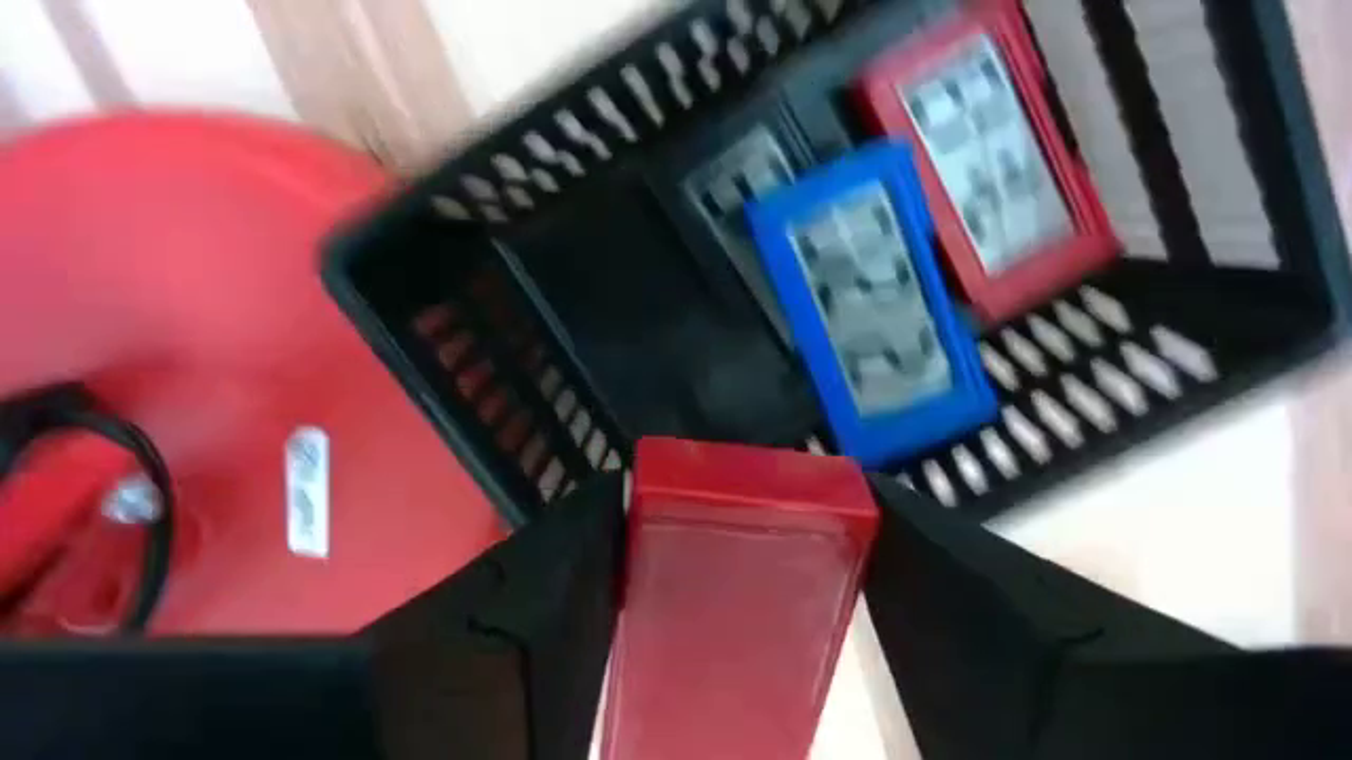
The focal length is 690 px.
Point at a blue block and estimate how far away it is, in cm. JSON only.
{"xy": [867, 296], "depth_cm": 14.5}
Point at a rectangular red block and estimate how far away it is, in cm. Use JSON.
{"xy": [744, 592], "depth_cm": 9.2}
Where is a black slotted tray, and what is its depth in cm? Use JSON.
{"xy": [508, 275], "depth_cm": 16.6}
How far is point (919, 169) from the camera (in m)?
0.150
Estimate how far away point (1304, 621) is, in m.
0.211
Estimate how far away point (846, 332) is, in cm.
14.8
